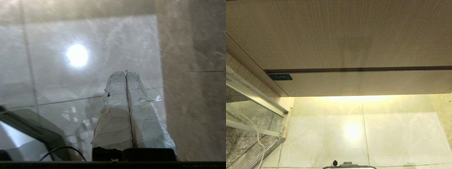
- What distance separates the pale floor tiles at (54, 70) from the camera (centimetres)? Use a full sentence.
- The pale floor tiles at (54, 70) sits 62.0 cm from the camera.
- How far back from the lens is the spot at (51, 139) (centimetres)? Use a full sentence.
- Looking through the camera, the spot at (51, 139) is about 45.9 cm away.
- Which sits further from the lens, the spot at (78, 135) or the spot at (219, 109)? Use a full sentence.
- Comparing how far the spot at (219, 109) and the spot at (78, 135) are from the camera, the farther is the spot at (78, 135).
